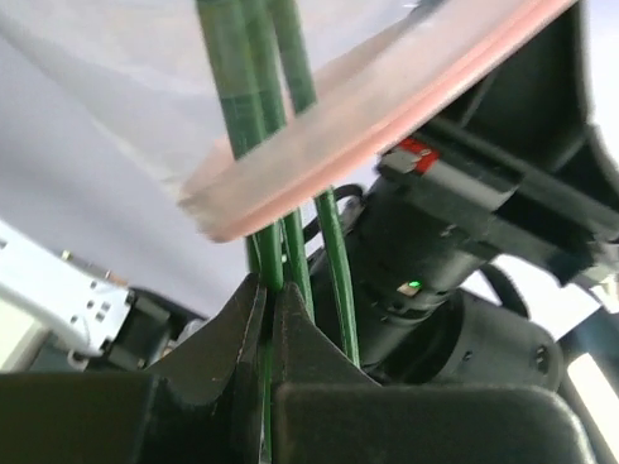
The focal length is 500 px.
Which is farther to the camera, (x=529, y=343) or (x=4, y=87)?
(x=4, y=87)

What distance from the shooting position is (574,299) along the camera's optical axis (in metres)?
0.784

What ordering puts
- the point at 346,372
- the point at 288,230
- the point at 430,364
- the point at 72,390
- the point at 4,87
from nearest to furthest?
the point at 72,390
the point at 346,372
the point at 288,230
the point at 430,364
the point at 4,87

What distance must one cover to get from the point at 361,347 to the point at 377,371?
0.031 m

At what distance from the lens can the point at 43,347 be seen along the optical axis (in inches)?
100.48

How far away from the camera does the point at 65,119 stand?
635mm

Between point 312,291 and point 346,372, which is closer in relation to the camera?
point 346,372

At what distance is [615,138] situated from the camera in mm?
634

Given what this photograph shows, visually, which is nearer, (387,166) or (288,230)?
(288,230)

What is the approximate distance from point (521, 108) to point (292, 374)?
0.432 ft

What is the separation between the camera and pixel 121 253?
0.737 metres

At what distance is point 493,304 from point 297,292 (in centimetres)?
15.5

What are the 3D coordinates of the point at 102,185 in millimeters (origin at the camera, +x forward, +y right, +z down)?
(681, -290, -66)

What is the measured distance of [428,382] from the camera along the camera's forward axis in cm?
23.2

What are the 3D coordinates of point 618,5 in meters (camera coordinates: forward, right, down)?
(0.559, 0.345, -0.253)

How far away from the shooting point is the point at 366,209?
20.4cm

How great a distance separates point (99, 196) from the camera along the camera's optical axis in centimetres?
68.9

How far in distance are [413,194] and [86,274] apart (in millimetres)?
362

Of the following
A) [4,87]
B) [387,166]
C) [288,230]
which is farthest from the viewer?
[4,87]

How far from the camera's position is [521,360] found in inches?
9.33

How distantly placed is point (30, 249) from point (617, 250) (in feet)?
1.345

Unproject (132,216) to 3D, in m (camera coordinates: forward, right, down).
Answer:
(0.706, -0.257, -0.022)

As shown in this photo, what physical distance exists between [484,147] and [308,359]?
4.30 inches
